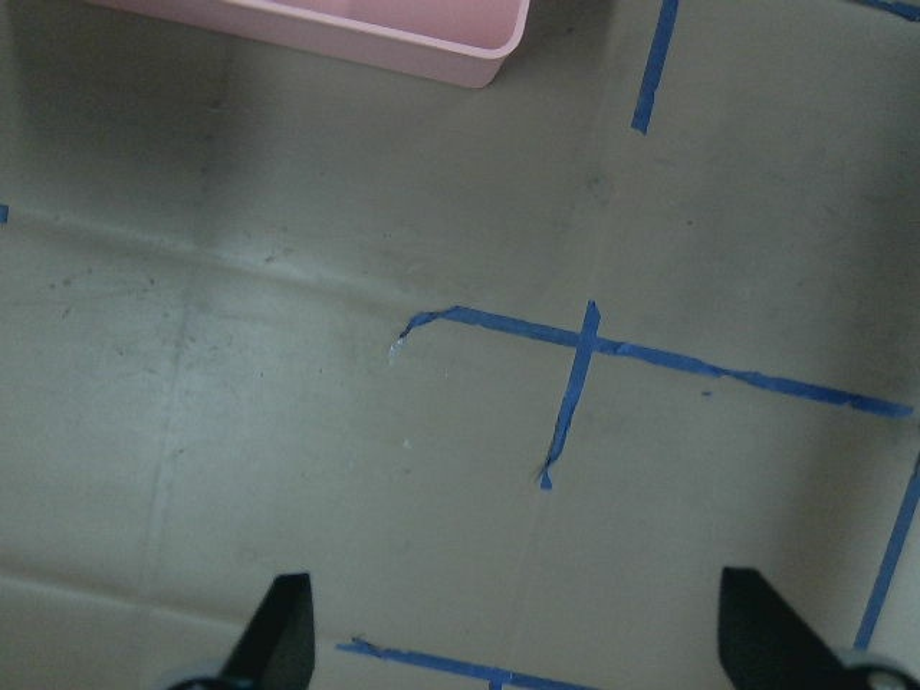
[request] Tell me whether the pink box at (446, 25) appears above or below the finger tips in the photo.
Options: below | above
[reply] above
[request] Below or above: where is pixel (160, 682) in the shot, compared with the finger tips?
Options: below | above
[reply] below
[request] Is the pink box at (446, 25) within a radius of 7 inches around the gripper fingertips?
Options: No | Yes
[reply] No
